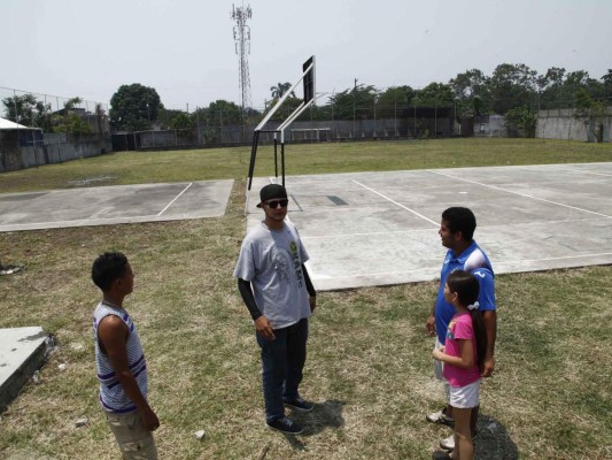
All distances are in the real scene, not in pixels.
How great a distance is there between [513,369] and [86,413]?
3.45 meters

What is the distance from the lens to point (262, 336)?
321cm

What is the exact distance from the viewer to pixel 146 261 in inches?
302

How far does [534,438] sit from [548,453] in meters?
0.15

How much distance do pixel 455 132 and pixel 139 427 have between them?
2142 inches

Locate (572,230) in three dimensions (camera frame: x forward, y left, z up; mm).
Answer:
(8176, -4541, -9)

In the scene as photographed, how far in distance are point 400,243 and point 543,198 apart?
5.36m

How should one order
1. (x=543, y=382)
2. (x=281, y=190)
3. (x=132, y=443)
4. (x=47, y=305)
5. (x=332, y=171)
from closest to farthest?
(x=132, y=443), (x=281, y=190), (x=543, y=382), (x=47, y=305), (x=332, y=171)

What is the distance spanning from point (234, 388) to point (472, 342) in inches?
83.8

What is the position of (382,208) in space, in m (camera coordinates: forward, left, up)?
(10.82, -1.72, 0.47)

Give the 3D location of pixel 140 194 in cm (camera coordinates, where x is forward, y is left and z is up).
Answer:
(1492, 502, 106)

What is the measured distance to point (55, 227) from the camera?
10.5 m

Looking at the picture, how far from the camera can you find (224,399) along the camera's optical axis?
3.84 metres

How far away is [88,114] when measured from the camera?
41.7 m

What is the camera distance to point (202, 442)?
3.35 metres

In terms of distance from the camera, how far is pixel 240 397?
3.86 m

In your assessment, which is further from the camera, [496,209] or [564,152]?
[564,152]

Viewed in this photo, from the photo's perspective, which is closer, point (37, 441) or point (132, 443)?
point (132, 443)

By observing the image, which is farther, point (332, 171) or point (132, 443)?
point (332, 171)

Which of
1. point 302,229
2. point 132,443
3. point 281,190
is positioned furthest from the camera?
point 302,229

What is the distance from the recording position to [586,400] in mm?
3587

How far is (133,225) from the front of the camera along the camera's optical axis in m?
10.3

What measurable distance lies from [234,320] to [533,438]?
3129 millimetres
